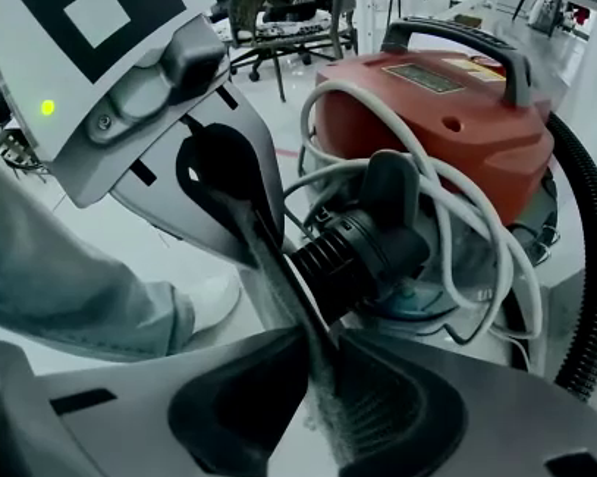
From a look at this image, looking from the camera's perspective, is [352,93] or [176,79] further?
[352,93]

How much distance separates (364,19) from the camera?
0.319 metres

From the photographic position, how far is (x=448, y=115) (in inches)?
3.83

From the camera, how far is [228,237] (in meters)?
0.130

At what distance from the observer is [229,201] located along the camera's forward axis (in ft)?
0.463

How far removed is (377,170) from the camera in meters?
0.096

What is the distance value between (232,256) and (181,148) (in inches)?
2.63

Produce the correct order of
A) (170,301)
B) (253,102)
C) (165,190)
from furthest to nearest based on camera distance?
(253,102) > (170,301) > (165,190)

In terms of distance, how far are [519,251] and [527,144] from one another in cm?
6.9

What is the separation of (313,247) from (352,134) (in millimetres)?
76

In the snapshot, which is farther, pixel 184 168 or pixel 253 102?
pixel 253 102

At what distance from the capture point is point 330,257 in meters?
0.121

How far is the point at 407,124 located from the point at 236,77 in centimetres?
158.2

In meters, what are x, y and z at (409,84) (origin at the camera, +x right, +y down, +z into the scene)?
(0.076, -0.108, 0.122)

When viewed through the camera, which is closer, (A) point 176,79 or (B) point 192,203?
(A) point 176,79

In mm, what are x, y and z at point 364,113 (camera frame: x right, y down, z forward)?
(37, -73, 114)

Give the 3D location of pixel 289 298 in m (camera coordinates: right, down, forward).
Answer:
(-0.005, 0.032, 0.119)

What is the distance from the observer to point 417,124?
3.77 inches

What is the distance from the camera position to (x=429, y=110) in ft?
0.332

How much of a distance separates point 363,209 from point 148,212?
11.5 cm

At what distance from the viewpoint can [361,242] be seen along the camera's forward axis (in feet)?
0.380

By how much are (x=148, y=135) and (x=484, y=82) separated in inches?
9.49

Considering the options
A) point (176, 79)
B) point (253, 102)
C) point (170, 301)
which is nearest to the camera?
point (176, 79)
